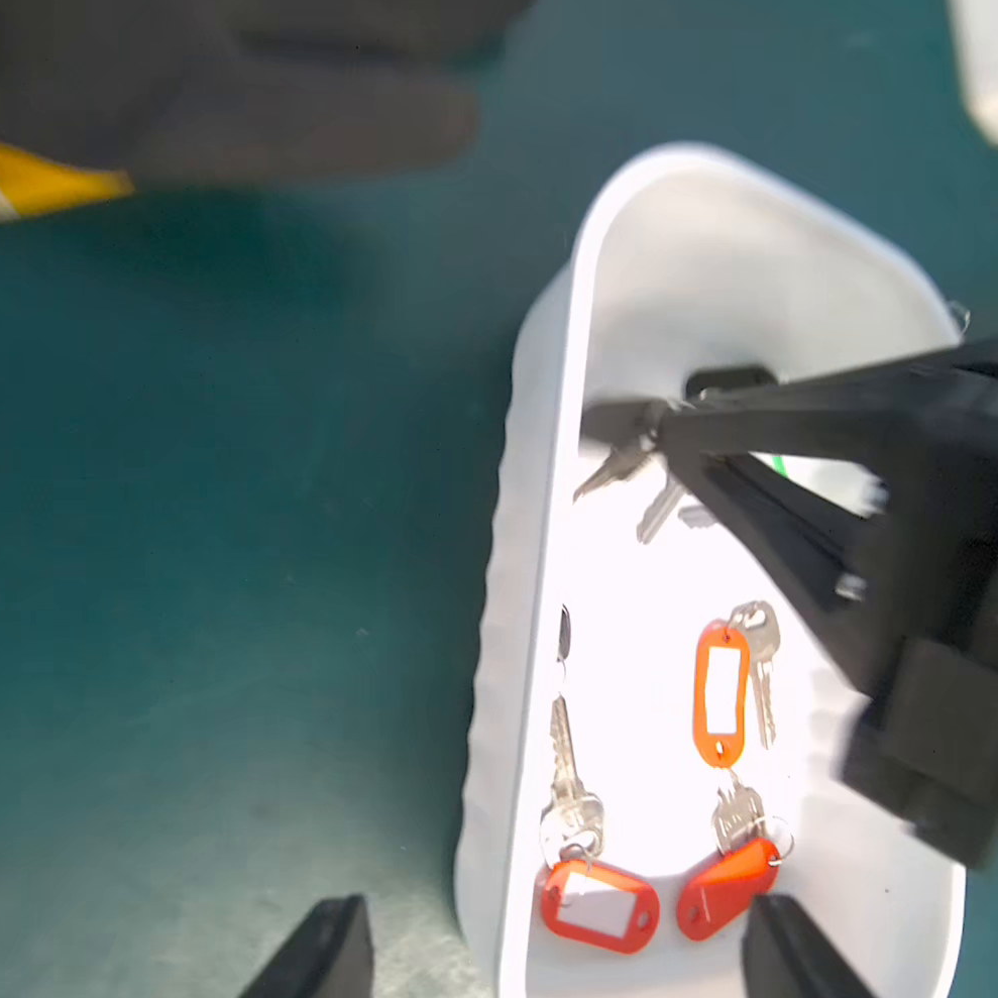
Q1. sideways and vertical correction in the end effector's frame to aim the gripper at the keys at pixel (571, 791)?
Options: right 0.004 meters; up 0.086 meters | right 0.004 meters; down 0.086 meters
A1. right 0.004 meters; down 0.086 meters

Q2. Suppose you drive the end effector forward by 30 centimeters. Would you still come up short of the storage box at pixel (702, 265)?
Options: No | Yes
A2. No

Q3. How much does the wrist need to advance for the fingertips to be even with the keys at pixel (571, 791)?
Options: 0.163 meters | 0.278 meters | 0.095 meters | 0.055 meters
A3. 0.095 meters

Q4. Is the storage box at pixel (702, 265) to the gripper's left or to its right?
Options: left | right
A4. right

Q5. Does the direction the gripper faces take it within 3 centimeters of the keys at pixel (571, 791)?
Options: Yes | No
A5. No

